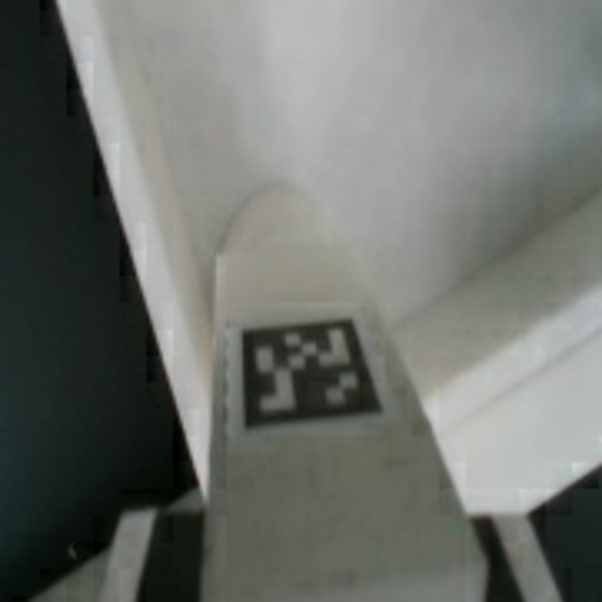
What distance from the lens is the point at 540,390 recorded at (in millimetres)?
130

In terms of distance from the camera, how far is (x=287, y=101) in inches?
5.30

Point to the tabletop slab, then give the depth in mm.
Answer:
(340, 71), 134 mm

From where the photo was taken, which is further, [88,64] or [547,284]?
[547,284]

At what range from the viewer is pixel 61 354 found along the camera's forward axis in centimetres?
14.6

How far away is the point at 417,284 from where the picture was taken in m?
0.148

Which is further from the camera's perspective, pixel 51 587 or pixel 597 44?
pixel 51 587

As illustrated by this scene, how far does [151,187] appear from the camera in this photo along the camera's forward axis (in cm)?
11.5

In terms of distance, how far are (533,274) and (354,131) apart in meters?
0.051

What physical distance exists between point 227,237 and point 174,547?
62 mm

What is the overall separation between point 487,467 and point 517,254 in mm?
37

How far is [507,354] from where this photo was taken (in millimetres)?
128

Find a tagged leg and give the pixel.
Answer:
(314, 370)

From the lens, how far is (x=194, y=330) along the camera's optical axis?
0.123m

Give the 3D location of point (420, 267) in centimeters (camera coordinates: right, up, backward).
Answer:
(3.3, 0.5, -14.7)

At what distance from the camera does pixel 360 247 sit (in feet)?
0.474

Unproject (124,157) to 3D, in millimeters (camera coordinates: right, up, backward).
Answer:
(-37, 17, -107)

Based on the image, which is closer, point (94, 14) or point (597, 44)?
point (94, 14)

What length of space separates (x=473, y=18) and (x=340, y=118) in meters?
0.036
